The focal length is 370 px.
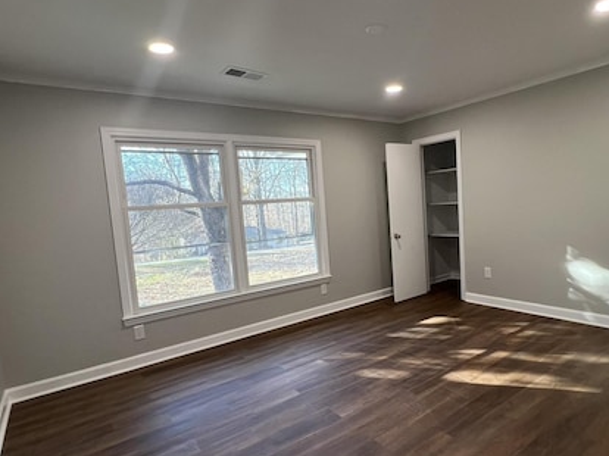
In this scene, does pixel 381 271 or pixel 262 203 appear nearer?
pixel 262 203

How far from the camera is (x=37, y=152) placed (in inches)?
121

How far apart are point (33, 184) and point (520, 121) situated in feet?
14.5

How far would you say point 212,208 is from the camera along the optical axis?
383 cm

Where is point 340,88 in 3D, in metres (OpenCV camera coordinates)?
(0.37, -1.34, 3.63)

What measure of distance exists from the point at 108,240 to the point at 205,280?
92 cm

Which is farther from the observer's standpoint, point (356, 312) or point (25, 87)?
point (356, 312)

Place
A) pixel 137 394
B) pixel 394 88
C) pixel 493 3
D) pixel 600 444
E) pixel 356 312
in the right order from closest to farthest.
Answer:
pixel 600 444
pixel 493 3
pixel 137 394
pixel 394 88
pixel 356 312

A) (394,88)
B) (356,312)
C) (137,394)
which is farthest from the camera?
(356,312)

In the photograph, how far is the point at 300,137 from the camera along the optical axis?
14.1 ft

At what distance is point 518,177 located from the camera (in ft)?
12.4

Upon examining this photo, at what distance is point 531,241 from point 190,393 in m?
3.53

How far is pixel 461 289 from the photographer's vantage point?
15.2ft

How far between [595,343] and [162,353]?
3.77 metres

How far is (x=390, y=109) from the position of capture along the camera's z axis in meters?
4.55

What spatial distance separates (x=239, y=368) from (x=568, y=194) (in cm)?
345

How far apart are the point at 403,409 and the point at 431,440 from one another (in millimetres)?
325

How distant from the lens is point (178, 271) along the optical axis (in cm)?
368

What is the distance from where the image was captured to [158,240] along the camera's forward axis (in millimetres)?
3590

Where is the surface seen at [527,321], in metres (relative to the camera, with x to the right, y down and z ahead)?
(2.28, 0.96, 3.55)

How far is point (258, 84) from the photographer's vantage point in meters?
3.42

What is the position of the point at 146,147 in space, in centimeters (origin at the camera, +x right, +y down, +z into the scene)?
(-139, -71, 355)
